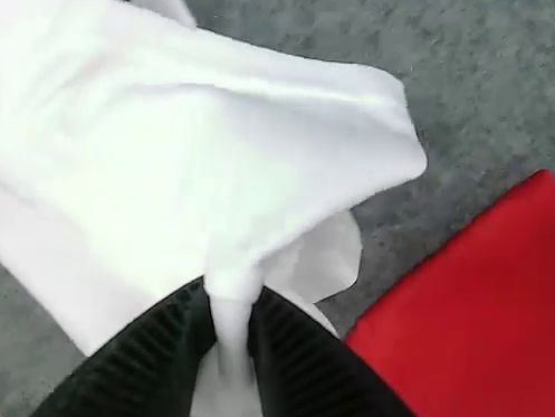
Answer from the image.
Between pixel (x=429, y=259) and pixel (x=519, y=239), how far is it?
(A) 4.3 cm
(B) 2.6 cm
A
Between pixel (x=16, y=397) and pixel (x=441, y=227), how far is it?
(A) 3.1 cm
(B) 23.5 cm
(C) 12.0 cm
(D) 6.1 cm
B
Between pixel (x=535, y=9) and pixel (x=507, y=37), how far is it?
(A) 1.6 cm
(B) 2.9 cm
A
